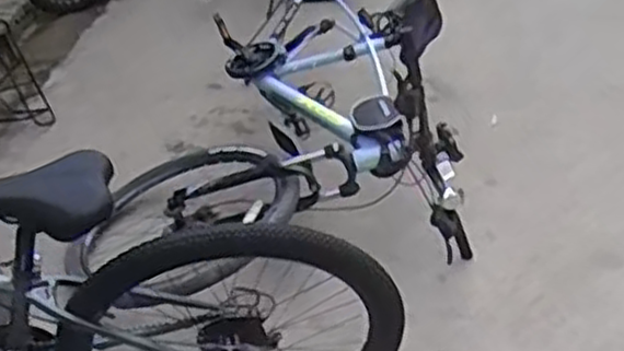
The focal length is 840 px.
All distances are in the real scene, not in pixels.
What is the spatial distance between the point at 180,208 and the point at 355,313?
86.0 centimetres

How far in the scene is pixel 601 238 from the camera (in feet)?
8.029

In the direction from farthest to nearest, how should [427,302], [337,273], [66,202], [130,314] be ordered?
[427,302]
[130,314]
[337,273]
[66,202]

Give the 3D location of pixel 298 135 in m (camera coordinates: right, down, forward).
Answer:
(-0.049, -0.130, 2.783)

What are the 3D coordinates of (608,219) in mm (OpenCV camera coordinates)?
(844, 131, 2527)

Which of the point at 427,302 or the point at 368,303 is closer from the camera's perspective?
the point at 368,303

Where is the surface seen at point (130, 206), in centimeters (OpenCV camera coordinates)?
(-58.0, 9.8, 264.8)

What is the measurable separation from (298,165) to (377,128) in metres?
0.231

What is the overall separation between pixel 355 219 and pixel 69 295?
1.010 meters

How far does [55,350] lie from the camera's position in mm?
1573

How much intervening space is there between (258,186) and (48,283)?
3.065 feet

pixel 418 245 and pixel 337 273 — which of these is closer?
pixel 337 273

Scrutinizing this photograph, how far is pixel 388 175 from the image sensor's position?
7.461ft

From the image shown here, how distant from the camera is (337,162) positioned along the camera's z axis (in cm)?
227.3

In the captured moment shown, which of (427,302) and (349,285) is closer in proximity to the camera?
(349,285)

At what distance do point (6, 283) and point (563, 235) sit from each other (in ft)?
5.288

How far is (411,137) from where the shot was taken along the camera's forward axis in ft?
7.143

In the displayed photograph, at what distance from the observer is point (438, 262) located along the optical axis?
7.492ft

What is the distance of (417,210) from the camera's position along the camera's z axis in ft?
7.430

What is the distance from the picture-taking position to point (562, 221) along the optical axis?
2.523 meters

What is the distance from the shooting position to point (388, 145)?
2.244 metres

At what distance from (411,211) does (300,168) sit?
31.5cm

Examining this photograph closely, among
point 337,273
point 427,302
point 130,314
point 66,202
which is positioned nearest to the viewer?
point 66,202
